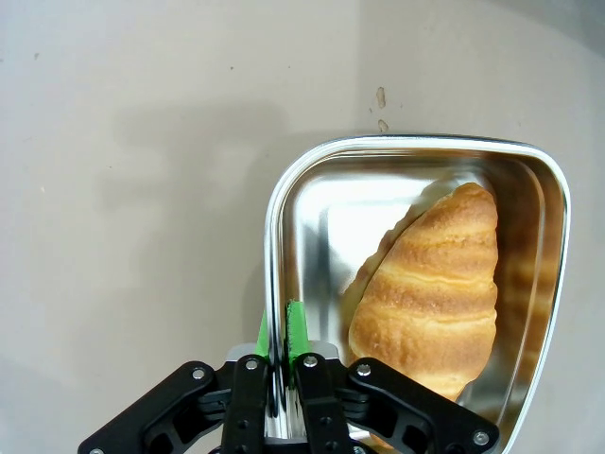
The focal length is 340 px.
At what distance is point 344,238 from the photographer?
0.159 meters

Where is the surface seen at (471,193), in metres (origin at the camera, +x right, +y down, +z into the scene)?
(0.081, -0.019, 0.143)

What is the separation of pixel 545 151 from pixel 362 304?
0.144 meters

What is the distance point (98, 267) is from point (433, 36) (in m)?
0.214

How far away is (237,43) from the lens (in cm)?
14.5

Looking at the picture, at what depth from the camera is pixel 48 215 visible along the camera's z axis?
15.4cm

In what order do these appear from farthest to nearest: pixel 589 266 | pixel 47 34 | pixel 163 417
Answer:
pixel 589 266 → pixel 47 34 → pixel 163 417

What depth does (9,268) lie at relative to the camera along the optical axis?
0.519 ft

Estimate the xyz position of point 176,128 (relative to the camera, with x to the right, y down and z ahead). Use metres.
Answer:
(-0.056, -0.050, 0.151)

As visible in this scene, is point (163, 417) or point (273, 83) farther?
point (273, 83)

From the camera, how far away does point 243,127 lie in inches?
6.02

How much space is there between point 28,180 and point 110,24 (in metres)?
0.096

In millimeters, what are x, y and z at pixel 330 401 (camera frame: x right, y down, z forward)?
(10, 46, 87)

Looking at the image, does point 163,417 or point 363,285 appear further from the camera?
point 363,285

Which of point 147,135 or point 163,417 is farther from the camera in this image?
point 147,135

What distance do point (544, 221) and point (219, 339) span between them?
0.180 m

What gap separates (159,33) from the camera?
0.141 metres

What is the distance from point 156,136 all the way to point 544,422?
35.5cm

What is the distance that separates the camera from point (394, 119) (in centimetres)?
15.6

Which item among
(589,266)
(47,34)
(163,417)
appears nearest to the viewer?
(163,417)

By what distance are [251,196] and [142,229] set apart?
58 mm

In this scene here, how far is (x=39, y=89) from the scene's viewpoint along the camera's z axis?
14.0 cm

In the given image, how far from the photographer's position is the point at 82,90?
0.143 m
